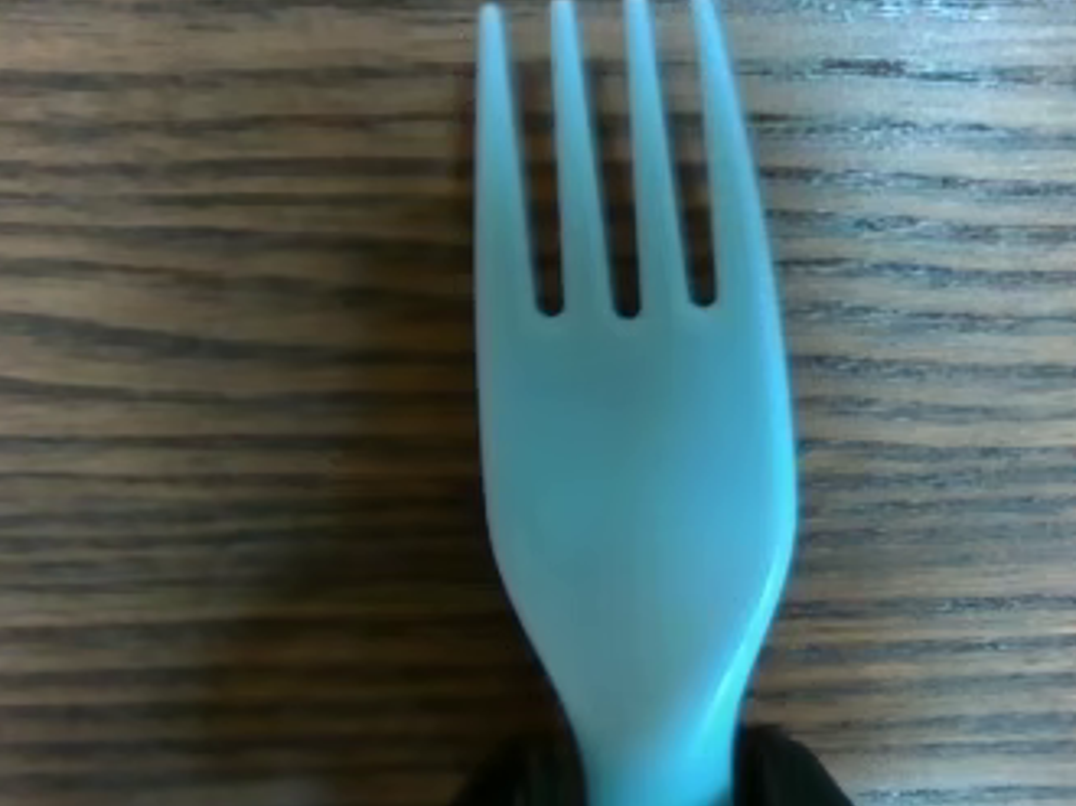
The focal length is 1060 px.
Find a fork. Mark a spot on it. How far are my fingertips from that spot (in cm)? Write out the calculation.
Where the fingertips would meet: pixel (648, 780), depth ≈ 9.5 cm
Fork: pixel (637, 403), depth ≈ 8.4 cm
Ahead = object depth − fingertip depth = 8.4 − 9.5 = -1.1 cm
Right of the fingertips ≈ -0.1 cm
Down from the fingertips ≈ -3.4 cm
Straight-line distance = √(ahead² + right² + down²) = √((-1.1)² + (-0.1)² + (-3.4)²) = 3.6 cm
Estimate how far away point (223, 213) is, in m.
0.087
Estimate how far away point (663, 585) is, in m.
0.083
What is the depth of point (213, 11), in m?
0.085
